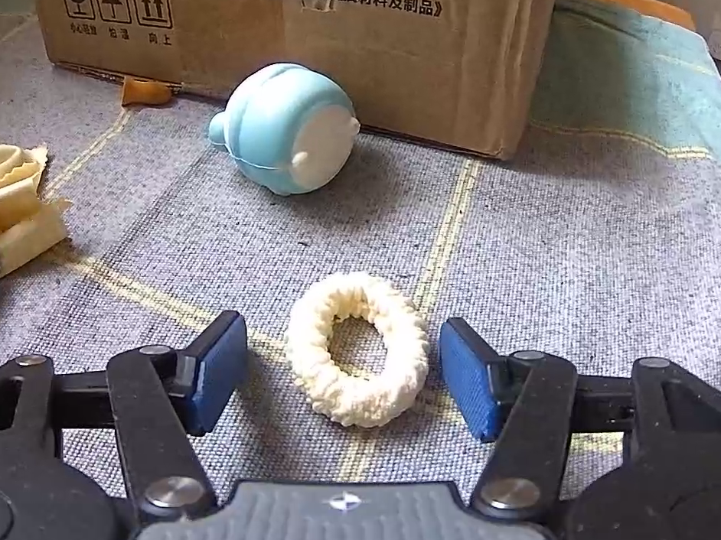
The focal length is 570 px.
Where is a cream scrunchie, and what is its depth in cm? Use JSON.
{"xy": [353, 400], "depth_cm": 14.4}
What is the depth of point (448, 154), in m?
0.24
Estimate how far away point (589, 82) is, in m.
0.29
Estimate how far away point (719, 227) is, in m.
0.20
